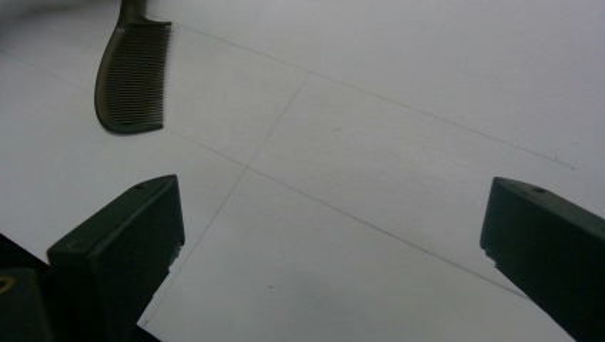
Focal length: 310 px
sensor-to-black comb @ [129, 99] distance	0.23 m
